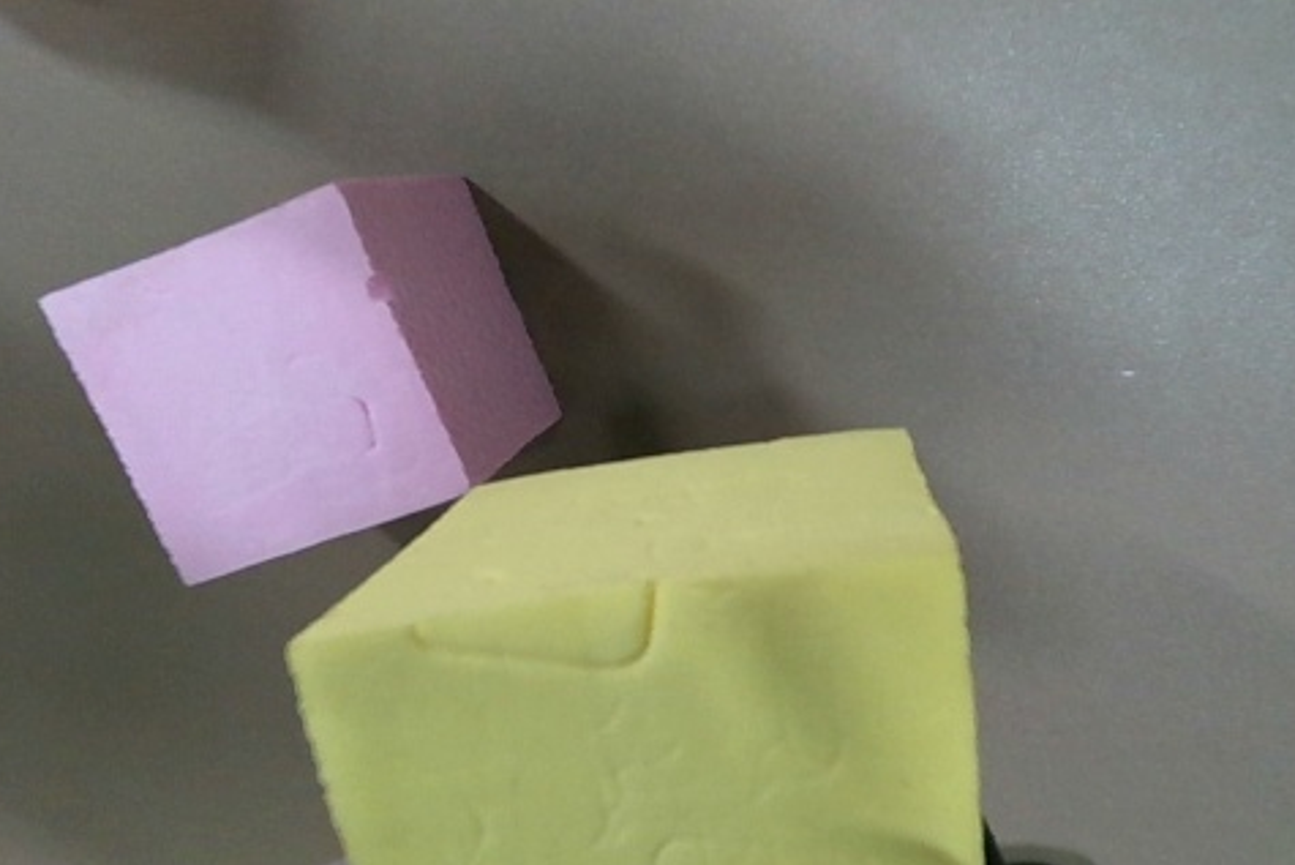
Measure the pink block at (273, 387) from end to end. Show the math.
True span ≈ 8.0 cm
Edges: (118, 449), (509, 295)
Apparent span = √((509 - 118)² + (449 - 295)²) = 420 px
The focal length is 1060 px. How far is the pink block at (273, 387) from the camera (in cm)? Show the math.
Depth = focal length × true span / apparent span = 1060 × 8.0 / 420 = 20.2 cm
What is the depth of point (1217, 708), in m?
0.246
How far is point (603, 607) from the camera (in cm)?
9.8
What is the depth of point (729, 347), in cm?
23.8
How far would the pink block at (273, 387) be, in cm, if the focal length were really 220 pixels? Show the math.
Depth = focal length × true span / apparent span = 220 × 8.0 / 420 = 4.2 cm
